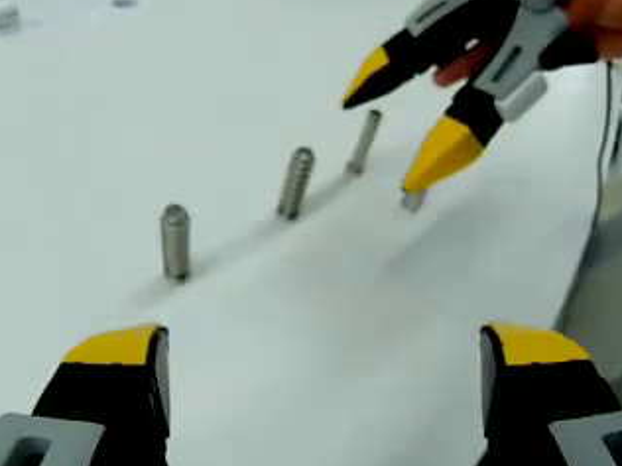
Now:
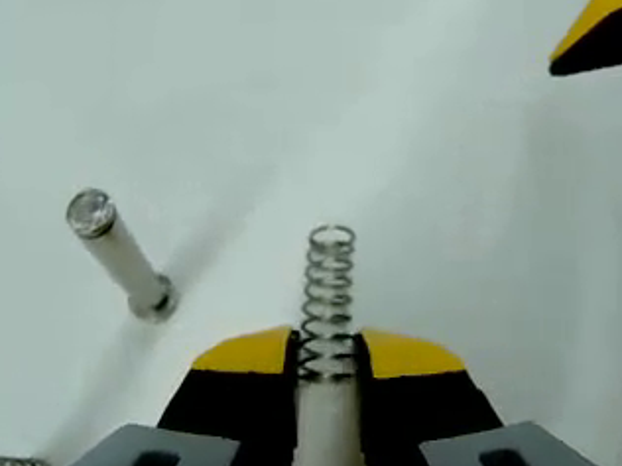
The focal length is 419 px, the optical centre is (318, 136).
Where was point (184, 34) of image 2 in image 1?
hidden
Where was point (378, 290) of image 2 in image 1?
[437, 194]
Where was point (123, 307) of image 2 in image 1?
[342, 168]
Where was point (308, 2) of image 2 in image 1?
[426, 93]
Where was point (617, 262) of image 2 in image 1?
[541, 231]
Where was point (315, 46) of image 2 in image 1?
[427, 112]
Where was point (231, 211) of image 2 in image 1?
[387, 154]
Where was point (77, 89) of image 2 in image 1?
[317, 90]
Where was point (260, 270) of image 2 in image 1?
[396, 174]
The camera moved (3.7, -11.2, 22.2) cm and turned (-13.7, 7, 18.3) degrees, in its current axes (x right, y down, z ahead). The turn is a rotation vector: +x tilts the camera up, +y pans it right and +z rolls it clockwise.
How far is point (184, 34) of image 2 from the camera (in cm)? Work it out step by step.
In image 1: hidden, so can't triangulate
Depth: about 21.6 cm
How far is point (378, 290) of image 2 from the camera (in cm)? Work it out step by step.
In image 1: (437, 194)
Lens distortion: too large to triangulate
Depth: about 13.2 cm
